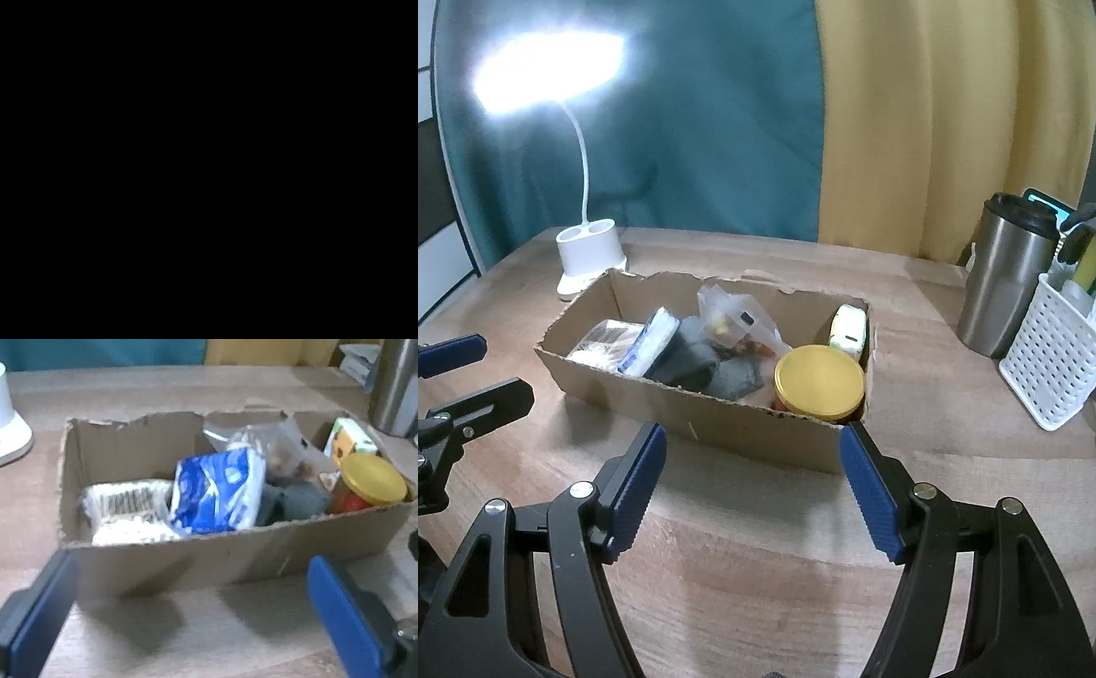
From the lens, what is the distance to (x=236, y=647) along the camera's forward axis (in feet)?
0.709

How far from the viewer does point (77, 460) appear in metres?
0.258

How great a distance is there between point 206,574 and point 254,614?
0.047m

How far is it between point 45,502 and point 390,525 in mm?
279

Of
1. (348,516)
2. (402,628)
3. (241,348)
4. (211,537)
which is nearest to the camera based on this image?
(402,628)

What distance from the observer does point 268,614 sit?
0.772 ft

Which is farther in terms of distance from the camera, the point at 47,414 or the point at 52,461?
the point at 47,414

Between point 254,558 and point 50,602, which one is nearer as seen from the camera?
point 50,602

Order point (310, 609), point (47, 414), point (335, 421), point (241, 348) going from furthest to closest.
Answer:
point (241, 348)
point (47, 414)
point (335, 421)
point (310, 609)

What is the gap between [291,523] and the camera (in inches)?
7.86

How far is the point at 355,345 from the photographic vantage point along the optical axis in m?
0.543

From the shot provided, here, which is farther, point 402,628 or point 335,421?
point 335,421

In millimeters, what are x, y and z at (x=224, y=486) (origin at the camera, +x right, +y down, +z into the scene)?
(9, -13, 215)

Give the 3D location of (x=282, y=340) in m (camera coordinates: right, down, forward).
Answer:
(0.121, -0.264, 0.509)

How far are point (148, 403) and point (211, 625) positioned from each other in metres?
0.290

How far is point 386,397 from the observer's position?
0.403 m

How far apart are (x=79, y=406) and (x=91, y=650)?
0.974 feet

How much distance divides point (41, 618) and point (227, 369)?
1.649ft

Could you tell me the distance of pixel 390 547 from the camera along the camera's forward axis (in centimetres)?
29.0

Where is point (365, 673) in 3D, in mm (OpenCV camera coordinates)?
(38, 41, 73)

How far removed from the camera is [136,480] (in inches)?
11.76

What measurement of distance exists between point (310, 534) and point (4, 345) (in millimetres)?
464

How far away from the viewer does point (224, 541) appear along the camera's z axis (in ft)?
0.639
